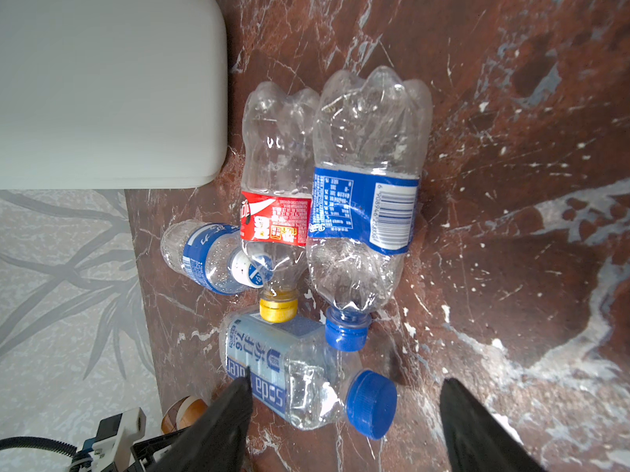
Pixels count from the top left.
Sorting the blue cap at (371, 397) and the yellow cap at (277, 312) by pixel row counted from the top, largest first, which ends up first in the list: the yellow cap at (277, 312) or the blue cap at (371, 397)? The blue cap.
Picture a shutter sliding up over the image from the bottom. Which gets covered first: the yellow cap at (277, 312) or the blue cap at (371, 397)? The blue cap.
